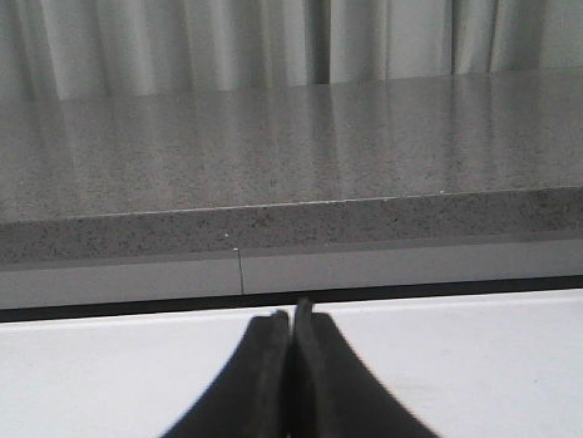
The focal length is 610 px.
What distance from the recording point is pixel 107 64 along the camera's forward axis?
1.144 meters

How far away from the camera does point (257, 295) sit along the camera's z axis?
553 millimetres

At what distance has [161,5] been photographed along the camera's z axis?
1.095 metres

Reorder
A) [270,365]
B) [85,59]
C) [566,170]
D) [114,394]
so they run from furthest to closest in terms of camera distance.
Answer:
[85,59] > [566,170] > [114,394] > [270,365]

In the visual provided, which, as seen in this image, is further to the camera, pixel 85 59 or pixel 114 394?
pixel 85 59

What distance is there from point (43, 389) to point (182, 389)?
10.3cm

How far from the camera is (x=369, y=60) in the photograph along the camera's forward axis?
1138 mm

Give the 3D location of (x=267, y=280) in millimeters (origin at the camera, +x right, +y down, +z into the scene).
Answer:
(-21, 54, 545)

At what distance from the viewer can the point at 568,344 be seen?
462 millimetres

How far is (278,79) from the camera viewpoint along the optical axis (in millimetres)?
1150

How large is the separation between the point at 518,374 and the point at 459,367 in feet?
0.129

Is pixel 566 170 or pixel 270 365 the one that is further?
pixel 566 170

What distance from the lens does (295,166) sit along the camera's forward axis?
2.022ft

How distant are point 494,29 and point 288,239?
29.95 inches

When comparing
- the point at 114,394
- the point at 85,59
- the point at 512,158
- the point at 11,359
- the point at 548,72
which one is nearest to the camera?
the point at 114,394

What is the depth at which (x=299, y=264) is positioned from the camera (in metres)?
0.536

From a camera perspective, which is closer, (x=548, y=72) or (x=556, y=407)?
(x=556, y=407)

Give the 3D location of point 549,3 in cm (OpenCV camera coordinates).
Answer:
(46.7, -39.0, 111.7)

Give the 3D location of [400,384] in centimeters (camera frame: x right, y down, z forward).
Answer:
(7.6, 11.6, 43.3)

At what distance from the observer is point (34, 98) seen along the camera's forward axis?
1.161m

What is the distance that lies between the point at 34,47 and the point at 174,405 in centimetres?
91.0

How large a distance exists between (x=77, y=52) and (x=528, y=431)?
3.288 feet

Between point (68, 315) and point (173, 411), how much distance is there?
0.612ft
